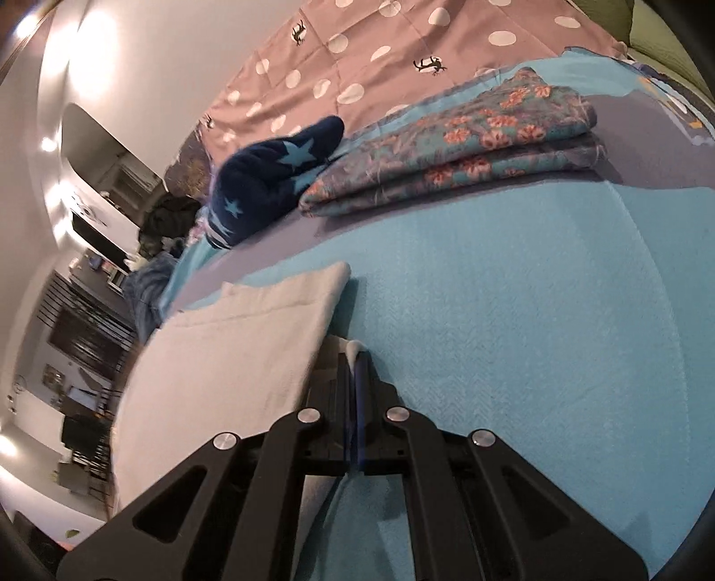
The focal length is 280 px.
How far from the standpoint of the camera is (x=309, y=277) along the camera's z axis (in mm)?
167

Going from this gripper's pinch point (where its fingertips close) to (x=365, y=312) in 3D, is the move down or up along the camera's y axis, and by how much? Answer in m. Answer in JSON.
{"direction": "up", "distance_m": 0.026}

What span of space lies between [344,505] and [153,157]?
2111mm

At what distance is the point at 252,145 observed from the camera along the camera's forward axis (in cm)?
28.5

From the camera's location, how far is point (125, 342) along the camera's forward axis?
3448 millimetres

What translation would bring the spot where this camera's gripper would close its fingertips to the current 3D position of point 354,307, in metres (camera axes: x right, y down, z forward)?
(-0.001, -0.027, 0.015)

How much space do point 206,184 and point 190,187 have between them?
178mm

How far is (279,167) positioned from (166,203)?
3.985 ft

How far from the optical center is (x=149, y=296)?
85.1 cm

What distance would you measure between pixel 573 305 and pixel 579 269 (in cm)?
1.8

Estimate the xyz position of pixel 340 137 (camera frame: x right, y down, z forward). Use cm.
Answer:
(-1.7, -21.4, 34.5)

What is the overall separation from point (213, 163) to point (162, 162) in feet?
2.58

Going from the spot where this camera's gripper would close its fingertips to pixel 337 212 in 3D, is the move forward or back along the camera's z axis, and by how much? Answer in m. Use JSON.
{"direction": "forward", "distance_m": 0.064}

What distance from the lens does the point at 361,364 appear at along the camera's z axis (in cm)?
10.6

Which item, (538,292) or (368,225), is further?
(368,225)

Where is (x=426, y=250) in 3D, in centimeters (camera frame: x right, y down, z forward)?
(3.7, -2.1, 13.7)

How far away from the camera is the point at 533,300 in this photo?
0.09 meters

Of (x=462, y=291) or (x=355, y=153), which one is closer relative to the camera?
(x=462, y=291)

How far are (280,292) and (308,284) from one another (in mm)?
27

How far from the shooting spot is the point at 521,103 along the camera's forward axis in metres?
0.13

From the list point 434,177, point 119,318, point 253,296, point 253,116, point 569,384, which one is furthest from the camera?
point 119,318

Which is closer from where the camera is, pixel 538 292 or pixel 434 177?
pixel 538 292

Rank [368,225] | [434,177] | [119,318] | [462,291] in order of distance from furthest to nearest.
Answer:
1. [119,318]
2. [368,225]
3. [434,177]
4. [462,291]

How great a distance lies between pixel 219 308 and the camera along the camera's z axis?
239mm

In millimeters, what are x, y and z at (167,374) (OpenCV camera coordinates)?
(-197, 89, 234)

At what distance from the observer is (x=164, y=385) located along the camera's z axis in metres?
0.22

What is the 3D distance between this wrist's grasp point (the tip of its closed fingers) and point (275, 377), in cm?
4.2
